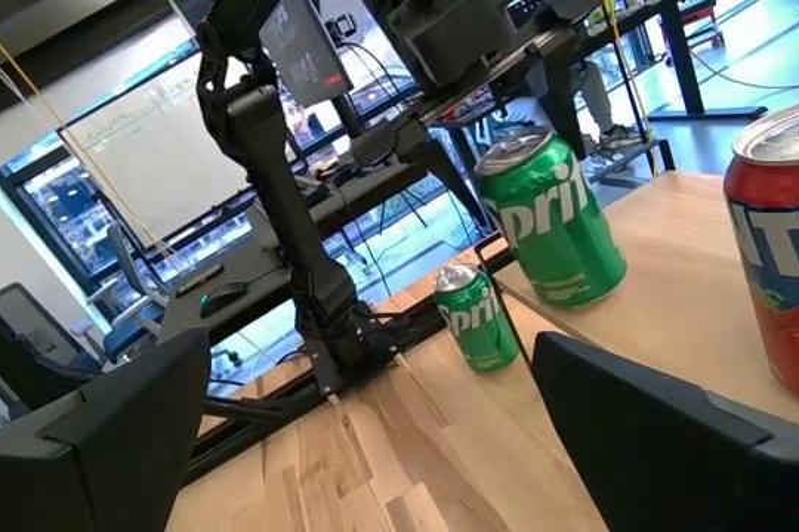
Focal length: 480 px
gripper advance to level with the red can: 79 millimeters.
side shift to align with the red can: Right 144 millimeters.
wrist image vertical delta from the gripper axis to the red can: Up 27 millimeters.
